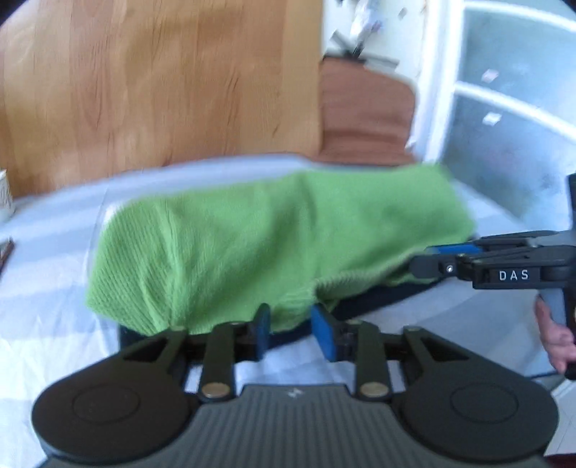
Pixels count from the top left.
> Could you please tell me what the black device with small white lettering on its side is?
It appears to be part of another robotic gripper.
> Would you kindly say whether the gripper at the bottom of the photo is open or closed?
The gripper appears to be closed, or nearly so.
> As seen in the photo, which lies farther from the camera: the point near 503,108 or point 75,299?
point near 503,108
> Under 100 cm from the camera, point 390,166? Answer yes or no.
Yes
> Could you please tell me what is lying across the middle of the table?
A green cloth
